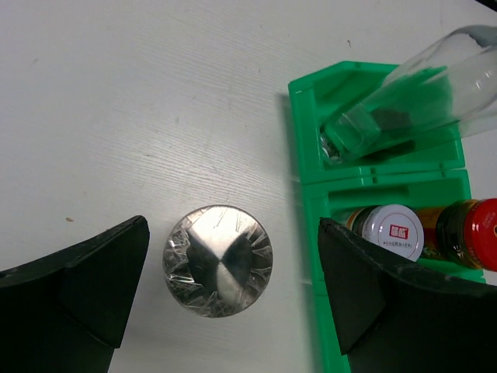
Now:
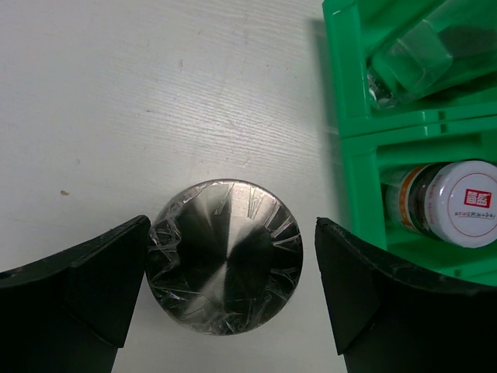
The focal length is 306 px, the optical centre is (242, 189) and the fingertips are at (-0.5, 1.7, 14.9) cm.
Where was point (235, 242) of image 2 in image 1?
[226, 248]
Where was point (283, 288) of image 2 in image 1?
[258, 283]
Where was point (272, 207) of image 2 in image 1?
[253, 225]
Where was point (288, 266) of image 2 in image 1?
[262, 267]
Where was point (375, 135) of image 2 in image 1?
[326, 183]
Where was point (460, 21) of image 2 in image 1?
[385, 104]
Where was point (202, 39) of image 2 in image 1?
[195, 102]
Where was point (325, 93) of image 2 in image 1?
[290, 150]
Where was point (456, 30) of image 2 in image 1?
[383, 111]
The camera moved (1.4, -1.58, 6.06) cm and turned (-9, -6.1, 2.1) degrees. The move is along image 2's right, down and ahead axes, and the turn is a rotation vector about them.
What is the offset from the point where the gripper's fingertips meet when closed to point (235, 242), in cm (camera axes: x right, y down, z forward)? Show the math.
In image 1: (226, 248)
Lens distortion: small
With the camera's turn undone = (226, 248) rotated by (9, 6.1, -2.1) degrees = (260, 199)
Shift in y = 199 - 242 = -43 px
Pixels from centre = 199 - 189 = 10 px
Depth = (focal length * move down - pixels from centre * move ahead) / shift = (306 * (-1.58) - 10 * 6.06) / (-43) = (-483.48 - 60.6) / (-43) = -544.08 / (-43) = 12.7 cm
Right of the camera = (x - centre x) * depth / focal length = (235 - 242) * 12.7 / 306 = -0.3 cm
Down from the camera = (y - centre y) * depth / focal length = (242 - 189) * 12.7 / 306 = 2.2 cm
From the fingertips = (right, down, depth) - fingertips = (-0.3, 2.2, 12.7) - (-0.5, 1.7, 14.9) = (0.2, 0.5, -2.2) cm
Between the fingers? maybe
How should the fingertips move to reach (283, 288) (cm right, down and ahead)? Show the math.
In image 1: (258, 283)
Lens distortion: small
With the camera's turn undone = (258, 283) rotated by (9, 6.1, -2.1) degrees = (292, 232)
Shift in y = 232 - 288 = -56 px
Pixels from centre = 232 - 189 = 43 px
Depth = (focal length * move down - pixels from centre * move ahead) / shift = (306 * (-1.58) - 43 * 6.06) / (-56) = (-483.48 - 260.58) / (-56) = -744.06 / (-56) = 13.3 cm
Right of the camera = (x - centre x) * depth / focal length = (283 - 242) * 13.3 / 306 = 1.8 cm
Down from the camera = (y - centre y) * depth / focal length = (288 - 189) * 13.3 / 306 = 4.3 cm
From the fingertips = (right, down, depth) - fingertips = (1.8, 4.3, 13.3) - (-0.5, 1.7, 14.9) = (2.3, 2.6, -1.6) cm
Between the fingers? maybe
